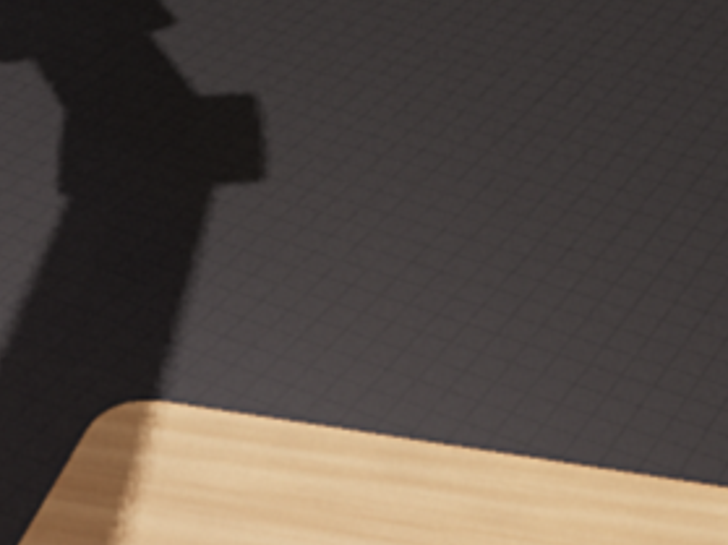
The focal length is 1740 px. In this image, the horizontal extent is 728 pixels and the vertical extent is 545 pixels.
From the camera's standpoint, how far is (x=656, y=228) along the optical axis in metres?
0.562

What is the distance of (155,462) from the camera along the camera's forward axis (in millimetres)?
475

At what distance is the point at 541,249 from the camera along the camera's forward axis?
554 millimetres

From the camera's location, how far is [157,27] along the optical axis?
2.246ft
